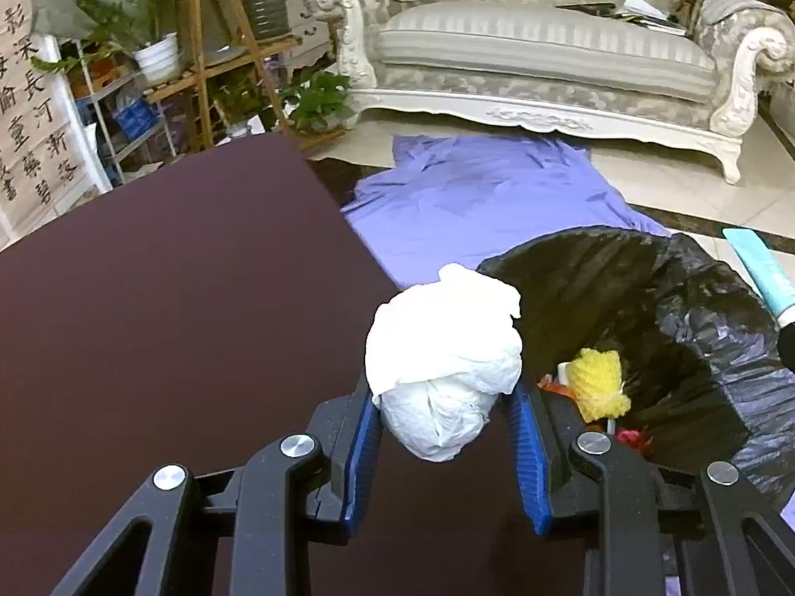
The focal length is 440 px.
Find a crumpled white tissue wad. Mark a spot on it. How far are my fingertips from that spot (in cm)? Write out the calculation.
Where the fingertips would meet: pixel (443, 370), depth ~ 13.1 cm
Crumpled white tissue wad: pixel (446, 357), depth ~ 9.5 cm
Ahead = object depth - fingertip depth = 9.5 - 13.1 = -3.6 cm
Right of the fingertips ~ 0.1 cm
Down from the fingertips ~ -1.2 cm
Distance = sqrt(ahead**2 + right**2 + down**2) = sqrt((-3.6)**2 + 0.1**2 + (-1.2)**2) = 3.8 cm
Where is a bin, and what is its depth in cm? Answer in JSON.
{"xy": [687, 318], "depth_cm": 32.7}
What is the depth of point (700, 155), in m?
1.535
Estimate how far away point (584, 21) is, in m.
1.317
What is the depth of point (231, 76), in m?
1.256
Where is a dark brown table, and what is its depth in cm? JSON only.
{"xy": [84, 346], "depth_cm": 18.3}
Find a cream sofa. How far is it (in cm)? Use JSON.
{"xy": [552, 41], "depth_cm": 129.9}
